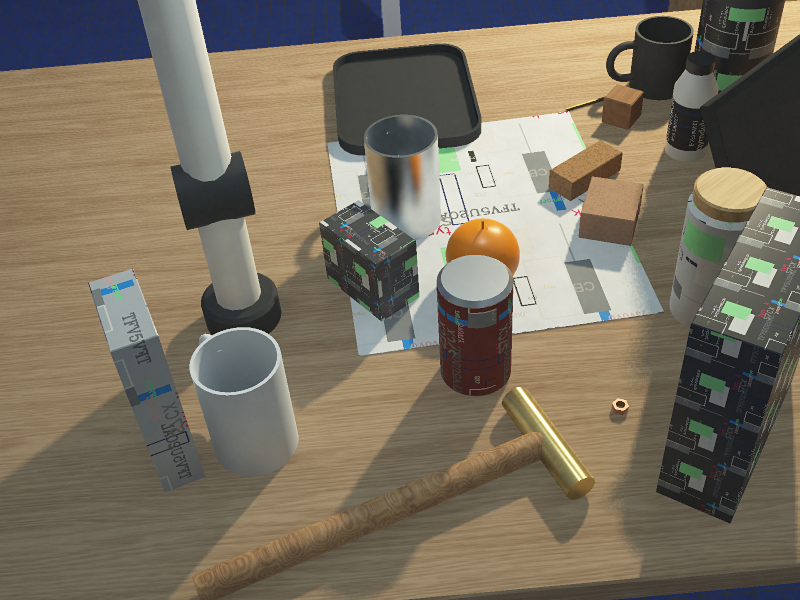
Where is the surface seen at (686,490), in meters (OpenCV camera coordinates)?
(0.232, 0.154, 0.795)

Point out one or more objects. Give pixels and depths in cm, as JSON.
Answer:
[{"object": "can", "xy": [475, 324], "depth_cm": 83.4}]

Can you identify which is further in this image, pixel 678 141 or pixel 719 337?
pixel 678 141

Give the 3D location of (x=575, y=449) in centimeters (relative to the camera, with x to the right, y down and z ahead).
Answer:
(15.3, 13.0, 85.5)

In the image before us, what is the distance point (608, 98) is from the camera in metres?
1.18

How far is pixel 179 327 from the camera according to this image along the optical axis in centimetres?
99.3

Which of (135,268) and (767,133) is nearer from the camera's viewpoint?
(767,133)

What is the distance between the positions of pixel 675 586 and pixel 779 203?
310mm

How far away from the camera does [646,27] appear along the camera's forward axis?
1.23 m

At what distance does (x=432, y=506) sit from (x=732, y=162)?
0.42 m

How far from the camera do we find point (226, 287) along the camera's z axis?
934mm

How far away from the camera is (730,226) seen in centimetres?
84.7

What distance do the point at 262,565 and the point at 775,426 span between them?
17.94 inches

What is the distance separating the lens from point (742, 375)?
0.68m

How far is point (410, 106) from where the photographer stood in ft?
4.09

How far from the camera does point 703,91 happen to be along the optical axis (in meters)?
1.08

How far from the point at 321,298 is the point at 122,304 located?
0.935 ft
